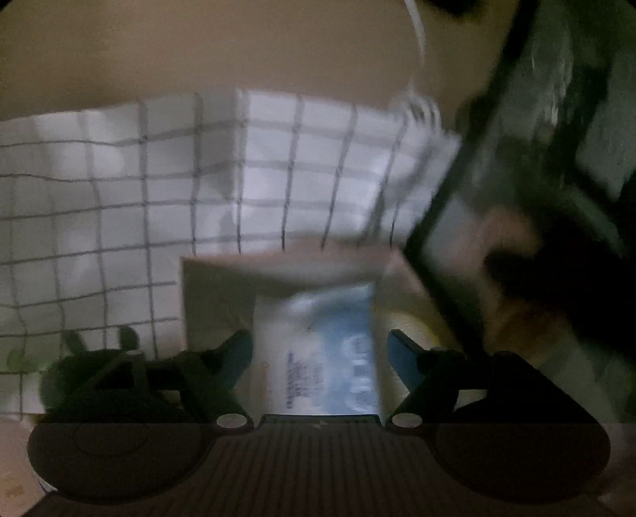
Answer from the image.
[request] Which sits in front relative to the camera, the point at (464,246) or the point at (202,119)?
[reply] the point at (202,119)
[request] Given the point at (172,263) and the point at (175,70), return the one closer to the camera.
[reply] the point at (175,70)
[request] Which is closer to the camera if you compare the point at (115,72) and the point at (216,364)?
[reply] the point at (216,364)
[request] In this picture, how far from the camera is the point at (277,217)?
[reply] approx. 29.4 cm
